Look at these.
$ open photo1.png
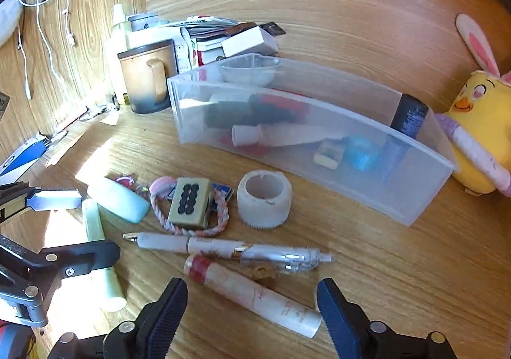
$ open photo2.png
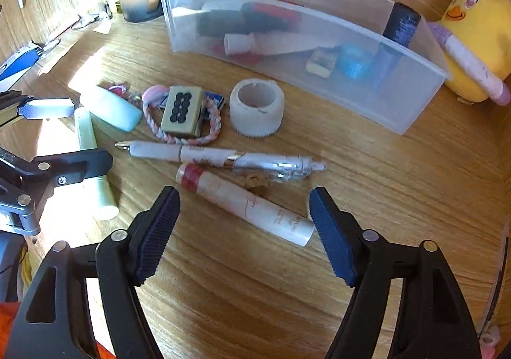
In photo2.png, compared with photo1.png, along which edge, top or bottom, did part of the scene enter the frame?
Bottom.

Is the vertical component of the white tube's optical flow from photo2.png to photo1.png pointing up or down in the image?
Down.

